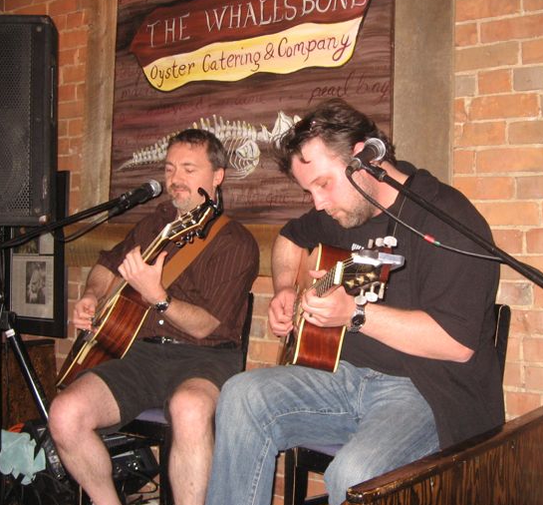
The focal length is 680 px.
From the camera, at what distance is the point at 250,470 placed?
1896mm

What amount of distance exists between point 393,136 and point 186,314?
3.42 feet

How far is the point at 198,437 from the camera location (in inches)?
87.3

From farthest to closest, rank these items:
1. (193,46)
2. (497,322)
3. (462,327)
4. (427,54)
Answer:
1. (193,46)
2. (427,54)
3. (497,322)
4. (462,327)

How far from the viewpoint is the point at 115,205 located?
250 cm

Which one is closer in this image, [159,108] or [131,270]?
[131,270]

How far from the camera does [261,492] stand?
74.4 inches

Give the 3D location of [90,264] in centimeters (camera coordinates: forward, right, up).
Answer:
(353, -94, -6)

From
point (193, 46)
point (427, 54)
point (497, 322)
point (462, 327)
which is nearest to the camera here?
point (462, 327)

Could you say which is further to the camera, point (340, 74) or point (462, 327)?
point (340, 74)

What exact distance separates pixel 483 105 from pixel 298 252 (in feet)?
2.83

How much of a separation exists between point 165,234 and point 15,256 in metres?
1.69

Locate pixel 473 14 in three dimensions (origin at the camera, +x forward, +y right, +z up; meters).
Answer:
(2.52, 0.75, 0.88)

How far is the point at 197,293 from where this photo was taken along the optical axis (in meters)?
2.66

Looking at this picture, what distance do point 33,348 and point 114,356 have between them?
1169mm

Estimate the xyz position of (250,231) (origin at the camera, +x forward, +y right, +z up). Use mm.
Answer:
(2975, -92, 94)

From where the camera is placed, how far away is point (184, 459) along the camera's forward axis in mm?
2206

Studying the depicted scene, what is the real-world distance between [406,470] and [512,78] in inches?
64.3

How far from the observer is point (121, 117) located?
3.51 m

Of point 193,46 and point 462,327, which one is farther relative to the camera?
point 193,46

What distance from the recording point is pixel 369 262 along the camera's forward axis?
1832mm

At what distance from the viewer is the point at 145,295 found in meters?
2.44

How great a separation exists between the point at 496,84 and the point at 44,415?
7.09ft
